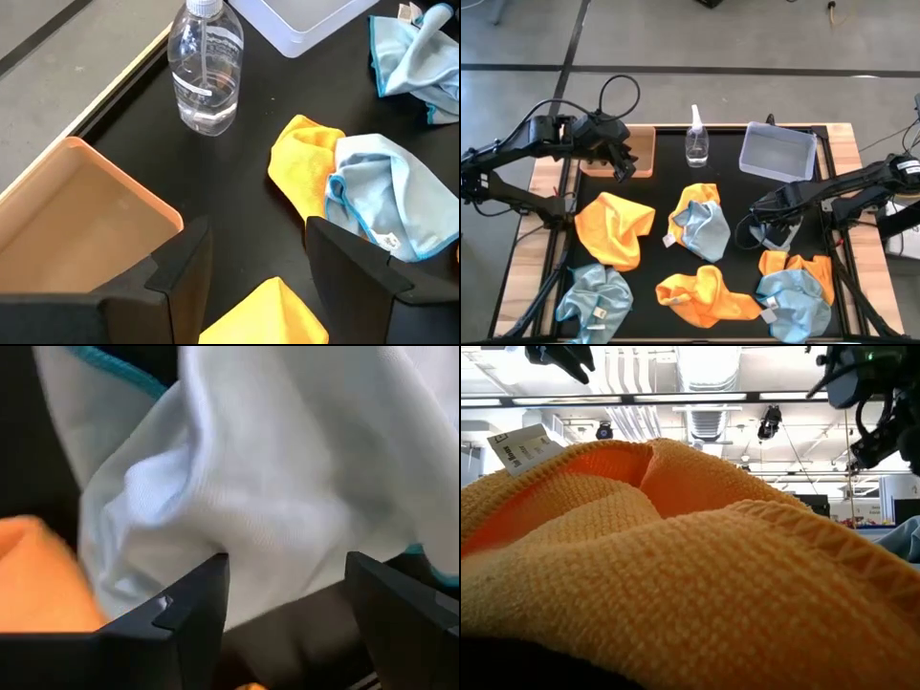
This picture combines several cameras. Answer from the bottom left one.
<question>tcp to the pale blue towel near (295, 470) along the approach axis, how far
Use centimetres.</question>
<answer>2.3</answer>
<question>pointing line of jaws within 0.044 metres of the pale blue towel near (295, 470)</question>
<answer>yes</answer>
